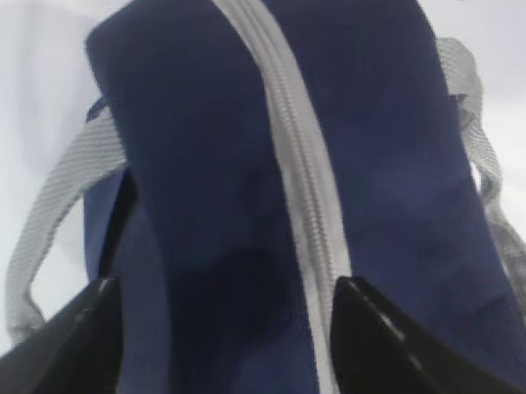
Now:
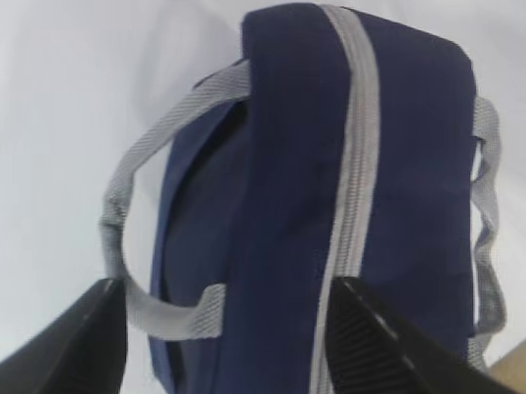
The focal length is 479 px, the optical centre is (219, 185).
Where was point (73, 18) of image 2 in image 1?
out of view
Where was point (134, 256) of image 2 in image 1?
hidden
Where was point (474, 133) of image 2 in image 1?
[450, 91]
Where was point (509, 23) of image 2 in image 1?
out of view
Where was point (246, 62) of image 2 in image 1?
[108, 106]
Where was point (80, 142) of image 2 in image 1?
out of view
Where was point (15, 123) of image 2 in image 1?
out of view
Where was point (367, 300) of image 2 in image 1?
on the gripper
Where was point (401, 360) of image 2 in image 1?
on the gripper
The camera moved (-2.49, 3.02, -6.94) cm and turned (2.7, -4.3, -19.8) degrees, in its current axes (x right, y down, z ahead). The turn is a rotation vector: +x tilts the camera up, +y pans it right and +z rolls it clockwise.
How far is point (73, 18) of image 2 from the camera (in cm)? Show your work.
Same point in image 1: out of view, so can't triangulate
Depth ≈ 41.7 cm
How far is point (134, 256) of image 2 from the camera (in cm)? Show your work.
Same point in image 1: hidden, so can't triangulate
Depth ≈ 39.0 cm
